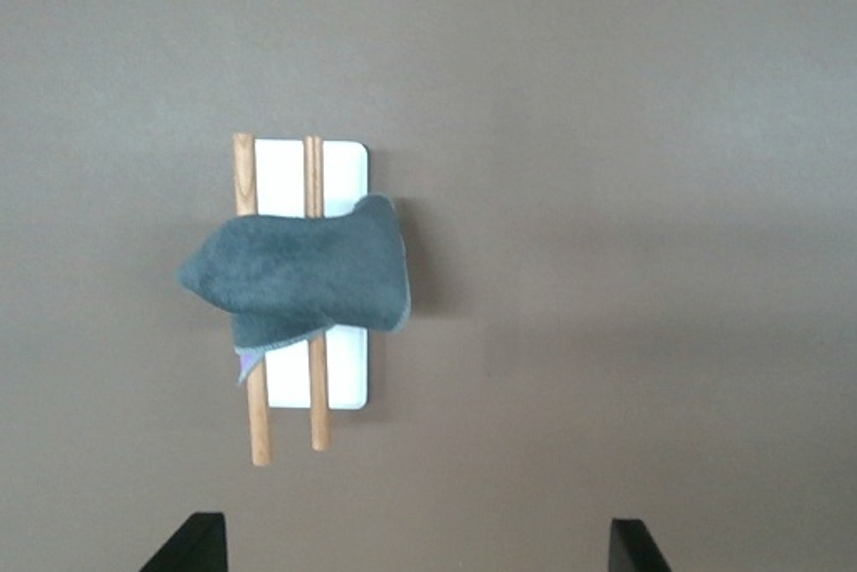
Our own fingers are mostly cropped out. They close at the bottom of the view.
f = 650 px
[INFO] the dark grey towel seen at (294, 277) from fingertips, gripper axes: Left: 10.4 cm / up: 5.9 cm / forward: 28.5 cm.
